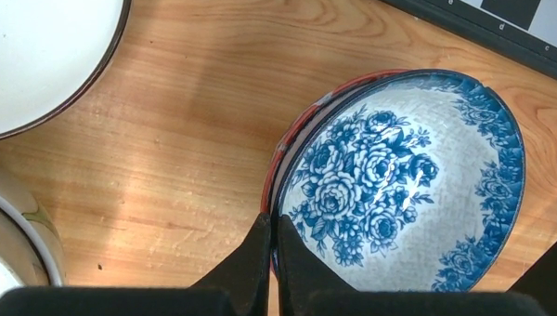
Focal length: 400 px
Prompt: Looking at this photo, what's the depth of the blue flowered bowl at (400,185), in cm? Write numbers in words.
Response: nineteen centimetres

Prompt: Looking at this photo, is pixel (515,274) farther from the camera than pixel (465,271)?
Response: yes

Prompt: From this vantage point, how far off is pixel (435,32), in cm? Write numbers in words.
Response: twenty-three centimetres

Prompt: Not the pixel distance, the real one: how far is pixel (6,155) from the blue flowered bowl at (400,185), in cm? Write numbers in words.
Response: eighteen centimetres

